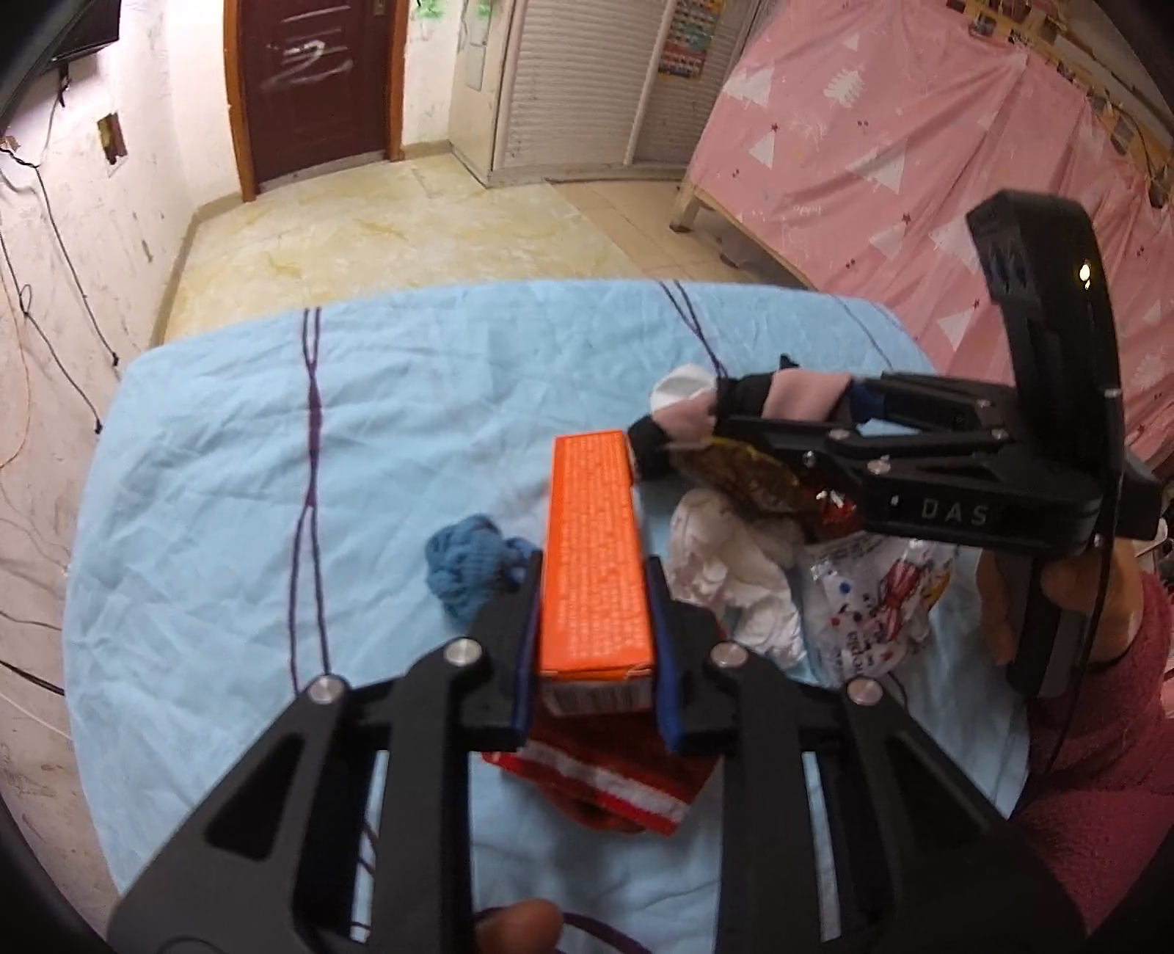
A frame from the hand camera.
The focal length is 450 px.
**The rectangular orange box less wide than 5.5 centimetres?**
yes

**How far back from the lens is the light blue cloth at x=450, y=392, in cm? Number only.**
18.5

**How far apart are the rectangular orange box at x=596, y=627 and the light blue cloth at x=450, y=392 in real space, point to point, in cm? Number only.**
13.0

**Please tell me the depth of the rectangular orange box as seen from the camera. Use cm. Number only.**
9.0

